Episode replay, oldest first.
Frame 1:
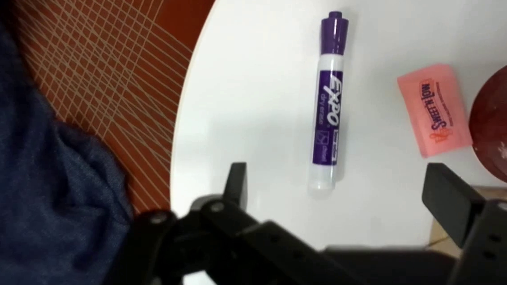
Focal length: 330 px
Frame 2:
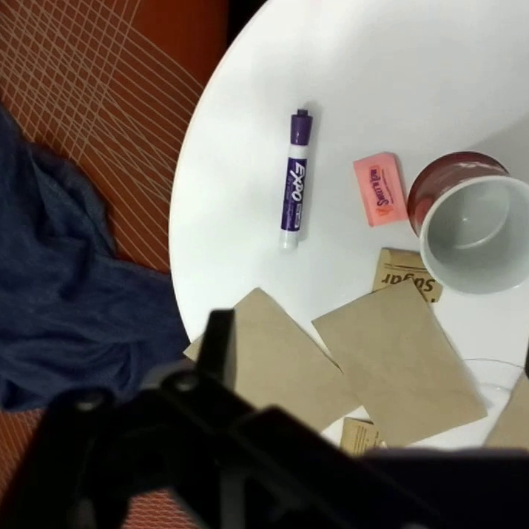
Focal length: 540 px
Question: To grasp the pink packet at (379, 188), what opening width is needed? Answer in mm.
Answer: 35

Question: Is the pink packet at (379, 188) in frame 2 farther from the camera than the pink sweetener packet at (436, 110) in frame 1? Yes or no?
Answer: Yes

